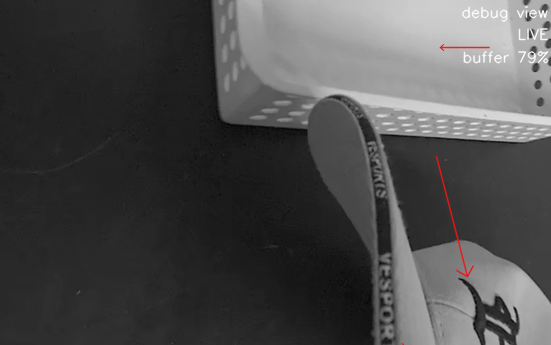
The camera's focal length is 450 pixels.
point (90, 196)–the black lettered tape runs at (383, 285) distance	183 mm
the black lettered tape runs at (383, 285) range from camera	84 mm
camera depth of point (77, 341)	225 mm
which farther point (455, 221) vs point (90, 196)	point (455, 221)
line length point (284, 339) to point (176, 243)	74 mm
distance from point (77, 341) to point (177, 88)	120 mm
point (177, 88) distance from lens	260 mm
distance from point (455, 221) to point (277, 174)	138 mm
